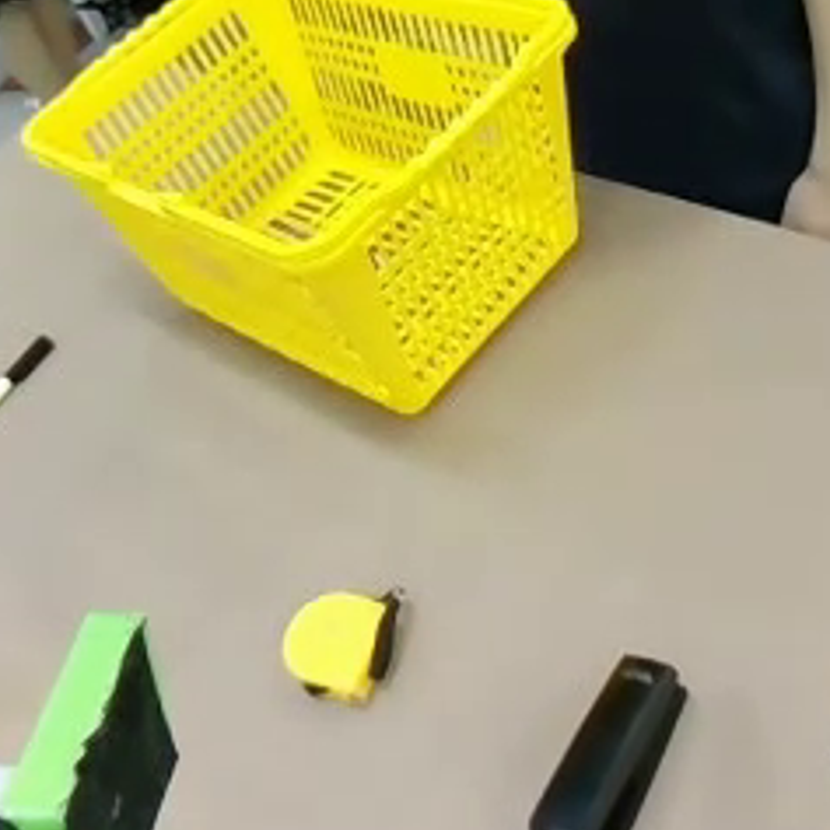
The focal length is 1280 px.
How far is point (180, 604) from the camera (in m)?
0.846
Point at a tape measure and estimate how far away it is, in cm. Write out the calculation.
Position in the image: (341, 639)
Endpoints: (341, 593), (341, 702)
Apparent size = 702 − 593 = 109 px
Physical size ≈ 6.4 cm
Depth = focal length × physical size / apparent size = 1280 × 6.4 / 109 = 75.2 cm
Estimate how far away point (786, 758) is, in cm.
59.7
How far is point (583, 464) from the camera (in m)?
0.793
